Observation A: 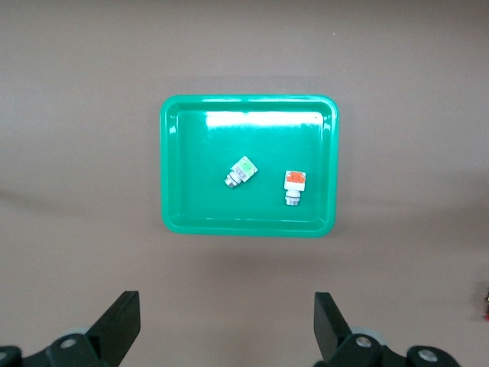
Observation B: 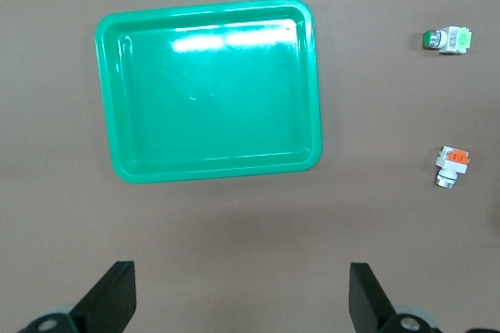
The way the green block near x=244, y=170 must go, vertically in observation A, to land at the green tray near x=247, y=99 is up.
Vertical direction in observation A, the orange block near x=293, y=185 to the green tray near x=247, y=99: up.
